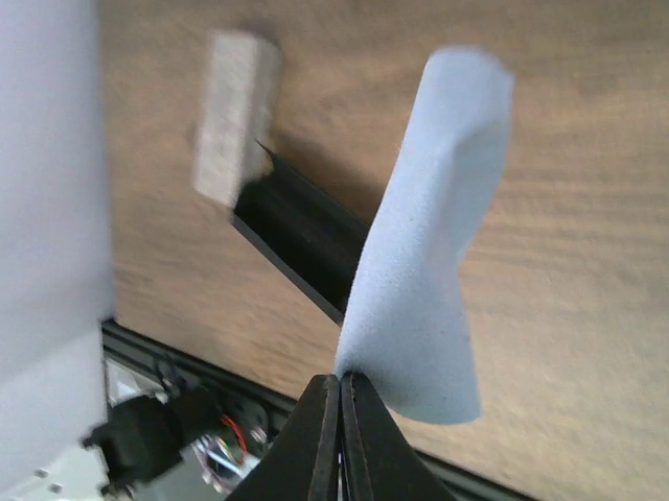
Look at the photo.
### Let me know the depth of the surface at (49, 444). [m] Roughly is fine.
0.66 m or so.

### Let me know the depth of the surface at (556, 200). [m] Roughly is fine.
Maybe 0.27 m.

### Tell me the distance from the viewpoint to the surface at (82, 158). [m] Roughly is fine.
Looks like 0.65 m.

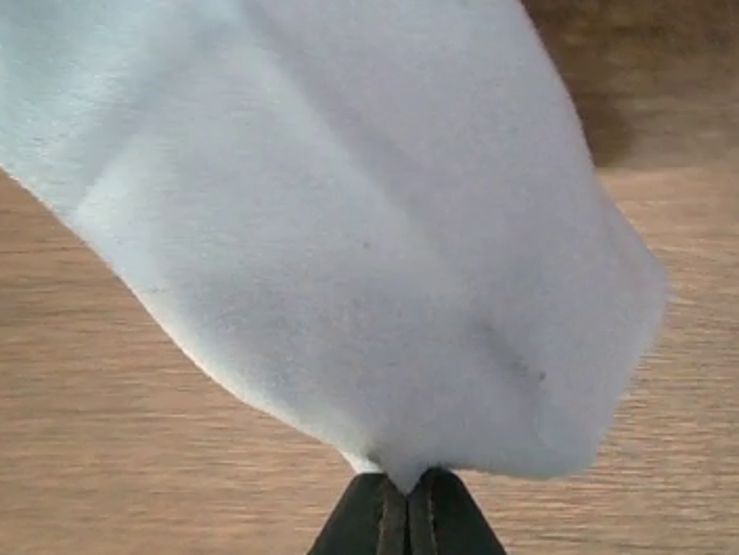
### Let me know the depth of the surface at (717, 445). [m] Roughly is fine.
0.15 m or so.

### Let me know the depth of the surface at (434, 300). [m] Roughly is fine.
Maybe 0.09 m.

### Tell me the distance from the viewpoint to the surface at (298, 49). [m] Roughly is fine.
Looks like 0.09 m.

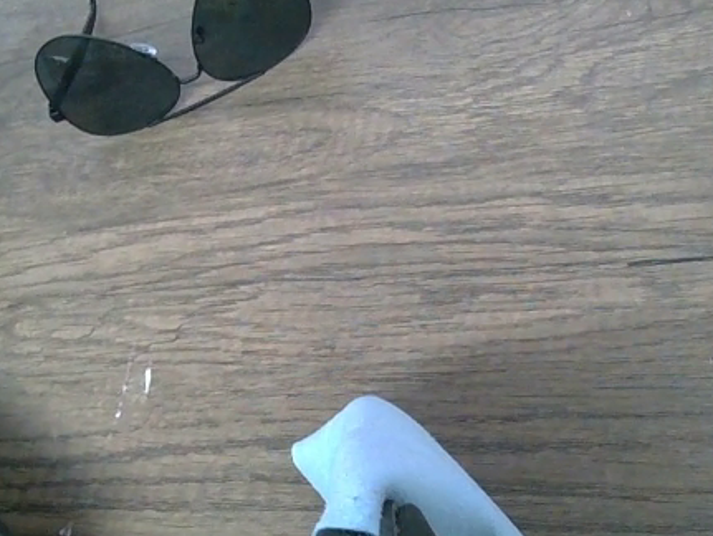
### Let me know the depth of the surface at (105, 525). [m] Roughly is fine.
0.24 m or so.

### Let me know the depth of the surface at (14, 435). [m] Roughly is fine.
Maybe 0.27 m.

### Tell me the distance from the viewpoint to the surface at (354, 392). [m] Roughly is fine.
Looks like 0.23 m.

